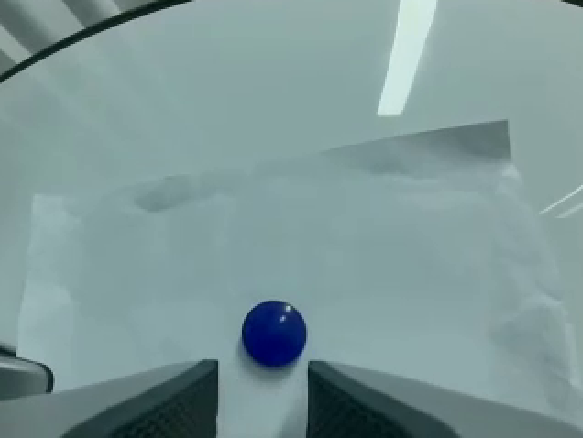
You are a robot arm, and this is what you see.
How wide does the magnet measure?
(A) 2.5 inches
(B) 1.7 inches
(C) 1.1 inches
(C) 1.1 inches
Tell me the distance from the viewpoint to the magnet.
(A) 4.5 inches
(B) 2.1 inches
(C) 0.5 inches
(D) 1.0 inches
(A) 4.5 inches
